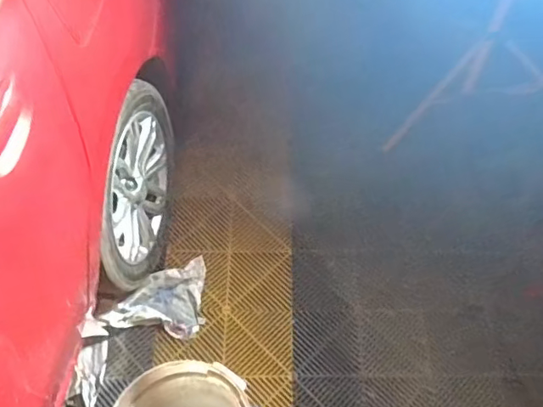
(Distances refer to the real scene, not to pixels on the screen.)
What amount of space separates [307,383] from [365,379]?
160mm

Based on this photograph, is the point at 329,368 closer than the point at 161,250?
Yes

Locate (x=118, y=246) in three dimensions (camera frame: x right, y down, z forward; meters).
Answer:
(-0.371, 0.110, 1.273)

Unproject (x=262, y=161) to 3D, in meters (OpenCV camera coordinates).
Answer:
(-0.025, -0.126, 1.648)

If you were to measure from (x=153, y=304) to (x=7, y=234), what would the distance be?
0.72m

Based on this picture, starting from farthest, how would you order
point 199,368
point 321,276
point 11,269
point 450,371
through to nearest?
1. point 321,276
2. point 450,371
3. point 199,368
4. point 11,269

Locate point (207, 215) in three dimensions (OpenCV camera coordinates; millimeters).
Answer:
(-195, 42, 1607)

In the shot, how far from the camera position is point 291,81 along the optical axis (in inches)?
69.41

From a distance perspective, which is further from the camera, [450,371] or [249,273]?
[249,273]

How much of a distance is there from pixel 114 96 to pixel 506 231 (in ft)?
4.14

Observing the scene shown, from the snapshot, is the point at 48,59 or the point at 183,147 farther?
the point at 183,147

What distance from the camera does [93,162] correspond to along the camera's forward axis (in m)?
1.00

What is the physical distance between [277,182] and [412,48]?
66.3cm

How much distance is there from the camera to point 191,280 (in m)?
1.51

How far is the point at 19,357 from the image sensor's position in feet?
2.74

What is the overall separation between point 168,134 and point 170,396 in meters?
0.72

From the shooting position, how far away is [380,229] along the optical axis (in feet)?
5.23

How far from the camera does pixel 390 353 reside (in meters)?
1.40

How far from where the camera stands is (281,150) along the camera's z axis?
5.395 feet

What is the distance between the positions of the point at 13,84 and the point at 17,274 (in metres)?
0.28

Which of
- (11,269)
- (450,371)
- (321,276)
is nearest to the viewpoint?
(11,269)

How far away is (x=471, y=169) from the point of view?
1.76 m

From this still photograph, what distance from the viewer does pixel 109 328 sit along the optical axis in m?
1.38
